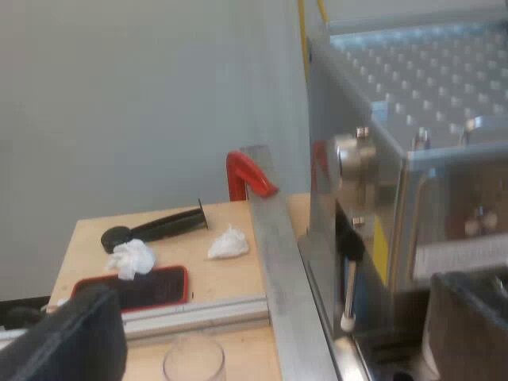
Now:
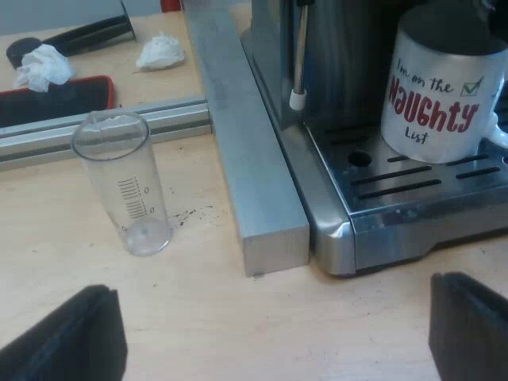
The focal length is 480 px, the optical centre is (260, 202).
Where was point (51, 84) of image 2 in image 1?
[136, 274]
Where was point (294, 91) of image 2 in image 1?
[344, 315]
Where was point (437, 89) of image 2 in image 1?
hidden
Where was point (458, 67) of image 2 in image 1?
hidden
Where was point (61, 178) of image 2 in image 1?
[139, 366]
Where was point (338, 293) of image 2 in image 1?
out of view
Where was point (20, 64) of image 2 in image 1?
[112, 252]
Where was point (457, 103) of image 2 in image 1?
hidden
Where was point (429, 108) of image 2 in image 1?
hidden
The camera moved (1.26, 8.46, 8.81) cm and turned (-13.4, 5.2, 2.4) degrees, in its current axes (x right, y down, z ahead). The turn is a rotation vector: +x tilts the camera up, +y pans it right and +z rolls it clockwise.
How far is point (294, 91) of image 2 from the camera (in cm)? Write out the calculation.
Same point in image 1: (344, 315)
Lens distortion: small
With the camera's turn undone = (344, 315) rotated by (13.4, -5.2, -2.4) degrees = (300, 197)
Parallax in y = 197 - 91 = 106 px
Pixels from centre = 197 - 202 = -5 px
Depth = (focal length * move down - pixels from centre * move ahead) / parallax = (480 * 8.46 - (-5) * 8.81) / 106 = (4060.8 - (-44.05)) / 106 = 4104.85 / 106 = 38.7 cm
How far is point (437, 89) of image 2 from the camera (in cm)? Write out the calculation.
Same point in image 1: hidden, so can't triangulate
Depth by eye: about 32.7 cm
